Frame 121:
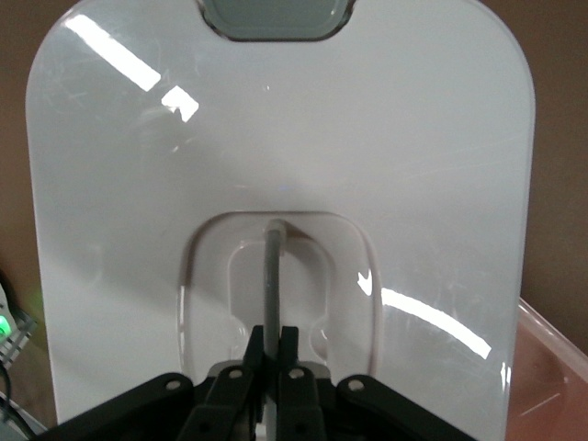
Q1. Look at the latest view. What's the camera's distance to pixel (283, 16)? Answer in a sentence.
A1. I'd say 14.4 centimeters.

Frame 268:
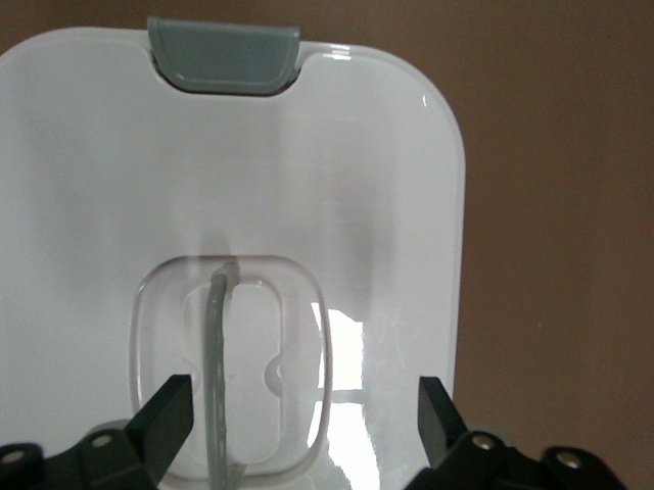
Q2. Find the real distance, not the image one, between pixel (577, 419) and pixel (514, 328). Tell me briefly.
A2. About 12.9 centimeters, straight-line.

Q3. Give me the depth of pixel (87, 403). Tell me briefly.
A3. About 18.9 centimeters from the camera.

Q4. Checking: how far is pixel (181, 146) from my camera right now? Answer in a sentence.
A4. The camera is 17.7 centimeters from pixel (181, 146).

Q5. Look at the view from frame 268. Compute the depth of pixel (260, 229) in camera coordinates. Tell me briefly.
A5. About 18.7 centimeters.

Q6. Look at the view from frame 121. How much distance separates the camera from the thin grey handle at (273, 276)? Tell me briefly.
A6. Roughly 15.0 centimeters from the viewpoint.

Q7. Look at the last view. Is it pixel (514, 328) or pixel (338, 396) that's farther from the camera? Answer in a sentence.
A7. Pixel (514, 328) is the farther one.

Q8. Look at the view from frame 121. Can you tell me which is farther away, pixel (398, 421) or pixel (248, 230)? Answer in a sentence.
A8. The farther one is pixel (248, 230).

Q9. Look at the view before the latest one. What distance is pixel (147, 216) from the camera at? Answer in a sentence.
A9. It's roughly 16.4 centimeters from the lens.

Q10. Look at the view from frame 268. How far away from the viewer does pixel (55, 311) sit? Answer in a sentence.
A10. The depth is 18.2 centimeters.

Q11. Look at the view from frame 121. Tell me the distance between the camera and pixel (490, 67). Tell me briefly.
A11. 14.6 centimeters.

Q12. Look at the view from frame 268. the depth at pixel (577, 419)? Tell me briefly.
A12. Roughly 40.8 centimeters.

